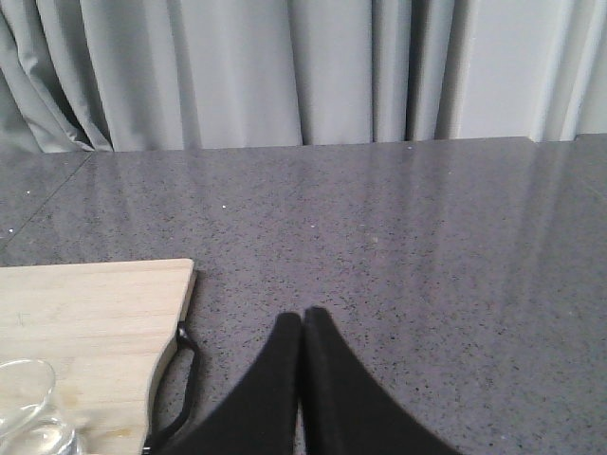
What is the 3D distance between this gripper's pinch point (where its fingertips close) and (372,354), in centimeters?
24.7

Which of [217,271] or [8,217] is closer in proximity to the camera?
[217,271]

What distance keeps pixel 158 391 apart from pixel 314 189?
332 mm

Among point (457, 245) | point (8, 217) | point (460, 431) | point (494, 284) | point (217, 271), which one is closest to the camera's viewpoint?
point (460, 431)

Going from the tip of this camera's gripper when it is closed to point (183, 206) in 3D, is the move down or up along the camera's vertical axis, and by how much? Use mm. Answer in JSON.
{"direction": "up", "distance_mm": 46}

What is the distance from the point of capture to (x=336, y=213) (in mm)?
538

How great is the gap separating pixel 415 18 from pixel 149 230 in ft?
1.51

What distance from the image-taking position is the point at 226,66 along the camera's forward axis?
677mm

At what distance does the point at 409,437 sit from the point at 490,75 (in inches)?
28.14

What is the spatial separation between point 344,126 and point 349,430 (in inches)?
26.53

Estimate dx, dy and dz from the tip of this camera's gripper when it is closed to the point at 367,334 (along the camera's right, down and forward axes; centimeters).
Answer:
(4.7, 6.0, 25.1)

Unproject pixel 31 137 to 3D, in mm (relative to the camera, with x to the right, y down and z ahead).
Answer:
(-425, -124, 724)

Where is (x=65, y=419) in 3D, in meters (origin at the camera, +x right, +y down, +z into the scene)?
(-0.148, 0.123, 0.286)

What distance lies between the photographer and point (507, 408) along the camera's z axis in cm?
30.7

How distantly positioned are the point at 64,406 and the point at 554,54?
27.84 inches

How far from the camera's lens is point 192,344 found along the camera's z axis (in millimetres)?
348

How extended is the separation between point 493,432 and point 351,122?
1.664ft

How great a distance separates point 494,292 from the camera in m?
0.41

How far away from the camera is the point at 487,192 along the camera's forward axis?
57.4 centimetres

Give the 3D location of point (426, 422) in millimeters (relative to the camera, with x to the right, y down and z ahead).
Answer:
(76, 131, 299)

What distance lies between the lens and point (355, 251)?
469 mm

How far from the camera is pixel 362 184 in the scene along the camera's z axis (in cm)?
60.3

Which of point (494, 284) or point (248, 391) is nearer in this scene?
point (248, 391)

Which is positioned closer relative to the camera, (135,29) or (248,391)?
(248,391)

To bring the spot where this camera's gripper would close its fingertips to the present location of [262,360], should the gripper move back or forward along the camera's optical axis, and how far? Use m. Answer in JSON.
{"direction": "back", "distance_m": 0.029}

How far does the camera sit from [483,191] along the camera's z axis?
1.891ft

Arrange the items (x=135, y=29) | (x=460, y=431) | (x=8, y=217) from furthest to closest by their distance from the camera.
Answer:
(x=135, y=29), (x=8, y=217), (x=460, y=431)
